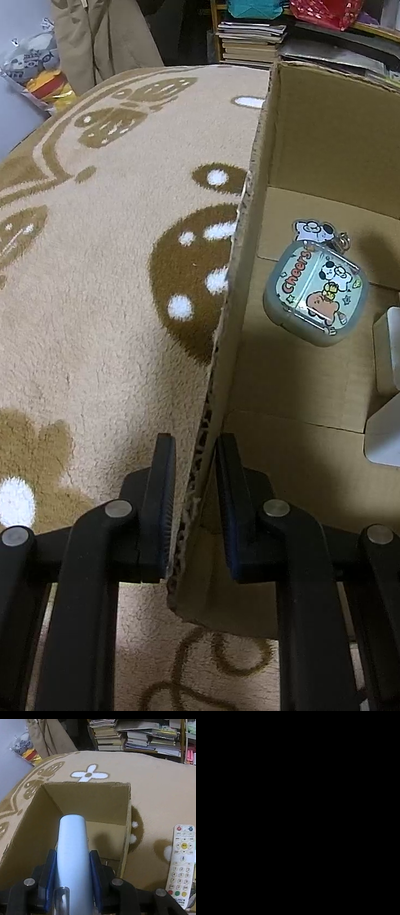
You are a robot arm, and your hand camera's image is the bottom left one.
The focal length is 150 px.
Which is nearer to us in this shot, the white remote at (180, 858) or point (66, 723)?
the white remote at (180, 858)

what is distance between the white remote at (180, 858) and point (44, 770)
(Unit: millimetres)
500 mm

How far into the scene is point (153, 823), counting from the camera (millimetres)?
263 mm

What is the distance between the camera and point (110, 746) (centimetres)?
103.3 cm

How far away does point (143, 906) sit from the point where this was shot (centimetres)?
6.7 cm

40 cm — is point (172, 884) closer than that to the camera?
yes

